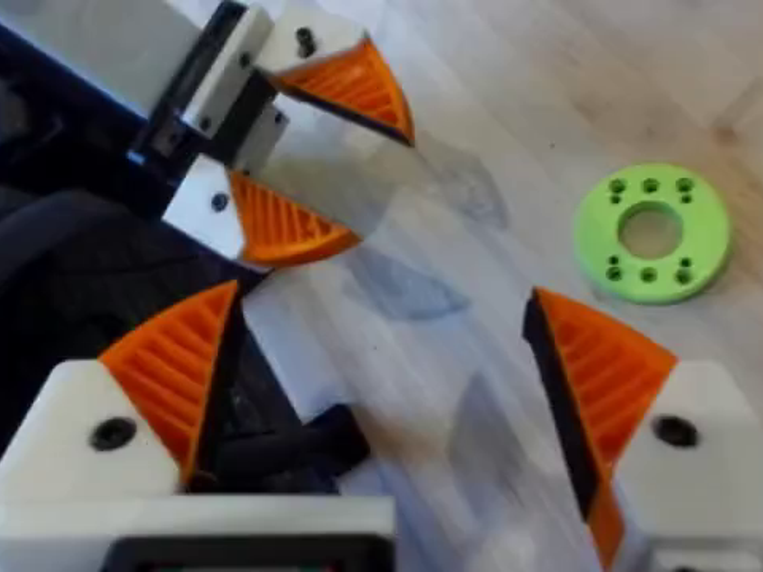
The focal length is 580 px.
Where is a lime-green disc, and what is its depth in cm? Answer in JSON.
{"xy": [647, 188], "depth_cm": 37.4}
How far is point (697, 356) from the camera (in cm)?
35.3
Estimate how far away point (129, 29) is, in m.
0.282
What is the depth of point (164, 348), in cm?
19.5
